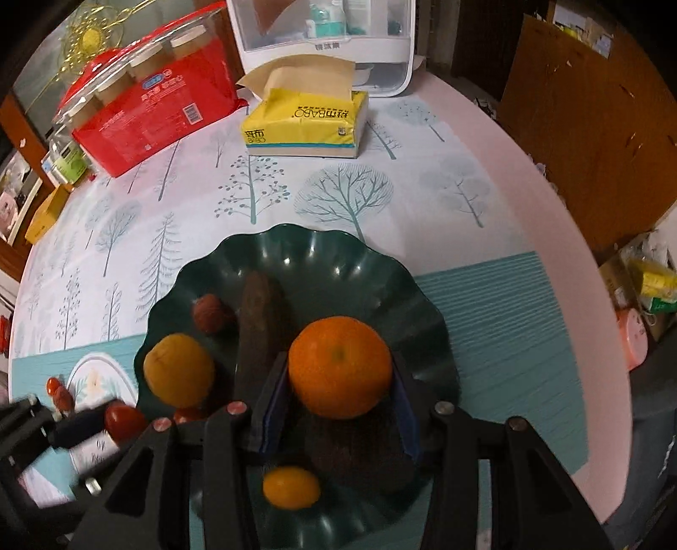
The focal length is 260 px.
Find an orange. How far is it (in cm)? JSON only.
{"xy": [339, 359], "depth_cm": 9.5}
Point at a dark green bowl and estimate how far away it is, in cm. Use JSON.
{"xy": [328, 273], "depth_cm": 18.9}
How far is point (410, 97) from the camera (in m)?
0.322
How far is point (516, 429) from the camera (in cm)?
6.2
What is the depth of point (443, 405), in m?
0.078
